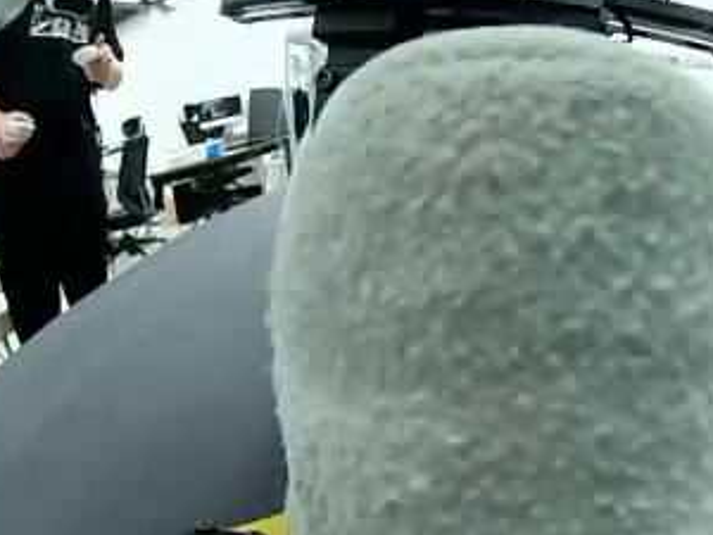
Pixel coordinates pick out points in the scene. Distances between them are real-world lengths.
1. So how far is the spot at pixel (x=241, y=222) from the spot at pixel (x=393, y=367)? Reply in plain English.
Roughly 555 millimeters.
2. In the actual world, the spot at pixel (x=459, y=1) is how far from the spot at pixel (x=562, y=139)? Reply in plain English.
~75 millimeters
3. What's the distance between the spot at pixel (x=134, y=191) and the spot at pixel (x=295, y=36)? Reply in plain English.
approx 2333 millimeters
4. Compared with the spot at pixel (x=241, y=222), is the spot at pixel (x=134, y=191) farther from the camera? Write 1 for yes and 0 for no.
1
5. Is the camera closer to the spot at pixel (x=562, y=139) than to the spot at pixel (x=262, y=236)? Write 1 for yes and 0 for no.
1
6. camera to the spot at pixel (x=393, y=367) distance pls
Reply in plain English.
Roughly 59 millimeters from the viewpoint.
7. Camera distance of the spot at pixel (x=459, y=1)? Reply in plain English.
Roughly 109 millimeters from the viewpoint.
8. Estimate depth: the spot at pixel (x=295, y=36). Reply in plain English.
The spot at pixel (x=295, y=36) sits about 1895 millimeters away.
